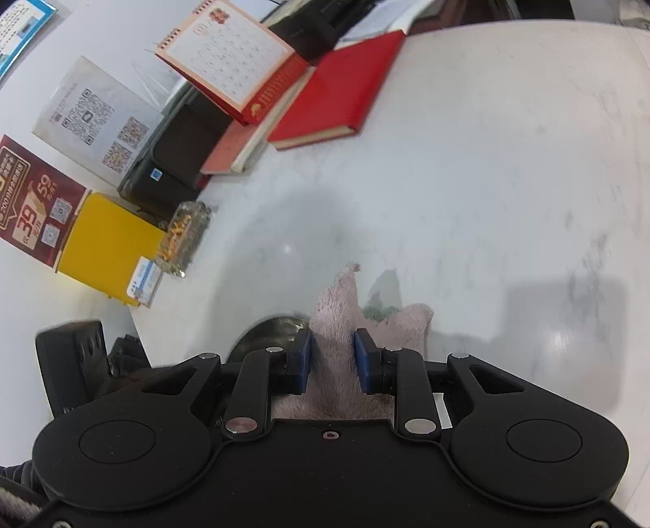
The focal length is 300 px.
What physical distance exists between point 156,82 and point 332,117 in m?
0.638

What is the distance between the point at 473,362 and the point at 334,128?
344mm

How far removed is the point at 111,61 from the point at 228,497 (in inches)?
38.30

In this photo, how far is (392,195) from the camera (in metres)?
0.274

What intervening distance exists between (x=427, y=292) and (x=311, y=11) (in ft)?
2.433

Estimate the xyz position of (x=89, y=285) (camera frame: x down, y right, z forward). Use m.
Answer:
(0.036, -0.528, 0.511)

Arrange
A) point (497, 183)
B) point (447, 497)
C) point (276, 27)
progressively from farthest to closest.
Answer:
point (276, 27)
point (497, 183)
point (447, 497)

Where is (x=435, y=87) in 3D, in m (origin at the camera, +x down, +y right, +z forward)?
(-0.215, 0.125, 0.298)

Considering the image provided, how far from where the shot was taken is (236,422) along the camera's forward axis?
5.7cm

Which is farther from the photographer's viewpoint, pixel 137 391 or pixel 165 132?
pixel 165 132

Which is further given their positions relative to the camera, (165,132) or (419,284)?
(165,132)

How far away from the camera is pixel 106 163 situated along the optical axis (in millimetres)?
533

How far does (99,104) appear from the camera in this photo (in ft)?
1.517

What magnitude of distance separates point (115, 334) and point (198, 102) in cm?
72.8

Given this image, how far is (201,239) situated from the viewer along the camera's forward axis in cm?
50.5

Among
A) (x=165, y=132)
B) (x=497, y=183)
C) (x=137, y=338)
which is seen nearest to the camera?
(x=497, y=183)

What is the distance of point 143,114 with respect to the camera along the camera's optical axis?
0.546m

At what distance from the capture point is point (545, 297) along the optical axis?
15.7 cm

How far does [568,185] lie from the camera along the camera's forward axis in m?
0.168

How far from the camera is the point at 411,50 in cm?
36.6

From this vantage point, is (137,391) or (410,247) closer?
(137,391)

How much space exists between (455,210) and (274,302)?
20.0cm

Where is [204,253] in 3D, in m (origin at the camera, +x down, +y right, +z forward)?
(-0.026, -0.211, 0.479)
